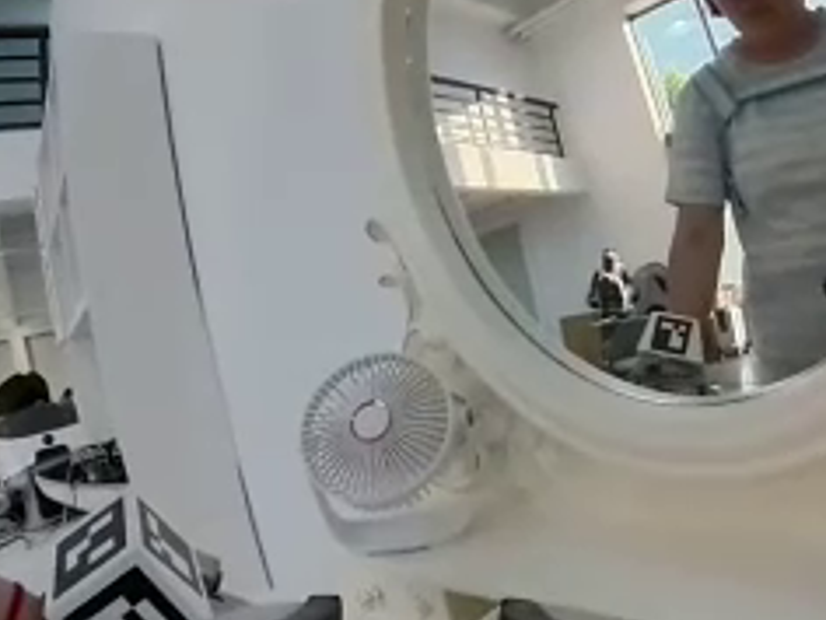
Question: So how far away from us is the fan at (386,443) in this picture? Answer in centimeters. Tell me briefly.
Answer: In camera coordinates, the fan at (386,443) has a depth of 46.2 centimeters.

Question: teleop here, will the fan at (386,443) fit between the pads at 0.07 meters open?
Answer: No.

